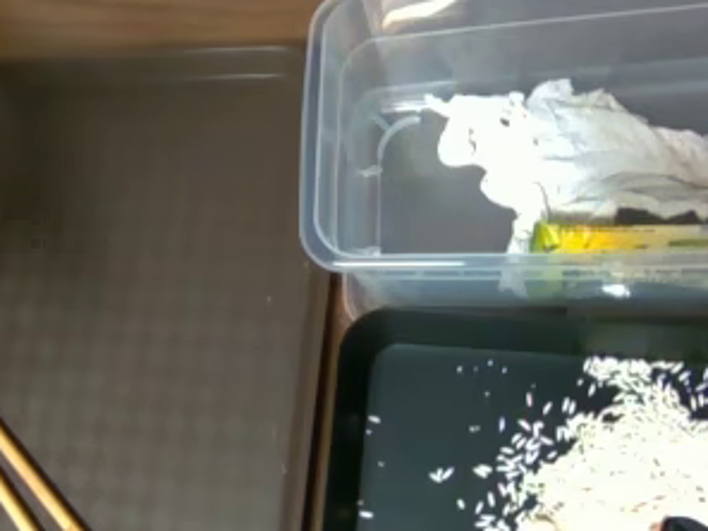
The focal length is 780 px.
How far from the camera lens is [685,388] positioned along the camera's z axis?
37.8 centimetres

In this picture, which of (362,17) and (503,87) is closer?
(362,17)

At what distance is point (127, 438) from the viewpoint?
0.411 meters

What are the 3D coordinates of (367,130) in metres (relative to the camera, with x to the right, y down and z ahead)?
(0.006, -0.071, 0.419)

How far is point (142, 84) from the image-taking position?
0.479 meters

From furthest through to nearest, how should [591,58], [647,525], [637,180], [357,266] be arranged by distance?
1. [591,58]
2. [637,180]
3. [647,525]
4. [357,266]

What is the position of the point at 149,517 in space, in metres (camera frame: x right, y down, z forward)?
(-0.108, 0.134, 0.396)

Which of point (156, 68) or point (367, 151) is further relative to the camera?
point (156, 68)

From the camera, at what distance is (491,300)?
0.386 metres

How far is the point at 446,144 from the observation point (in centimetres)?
42.0

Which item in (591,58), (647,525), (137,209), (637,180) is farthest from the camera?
(137,209)

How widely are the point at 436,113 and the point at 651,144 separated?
0.107 m

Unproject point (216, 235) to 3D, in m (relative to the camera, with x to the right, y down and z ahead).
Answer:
(-0.079, -0.017, 0.439)

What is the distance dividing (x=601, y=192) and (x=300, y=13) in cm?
21.0

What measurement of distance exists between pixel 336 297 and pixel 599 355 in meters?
0.132

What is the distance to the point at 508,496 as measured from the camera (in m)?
0.375

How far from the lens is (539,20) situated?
0.396m

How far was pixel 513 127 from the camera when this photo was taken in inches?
16.05

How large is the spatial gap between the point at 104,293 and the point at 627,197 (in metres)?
0.283

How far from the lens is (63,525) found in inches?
15.77

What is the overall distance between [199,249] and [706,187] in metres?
0.257

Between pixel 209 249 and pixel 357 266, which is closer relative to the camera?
pixel 357 266
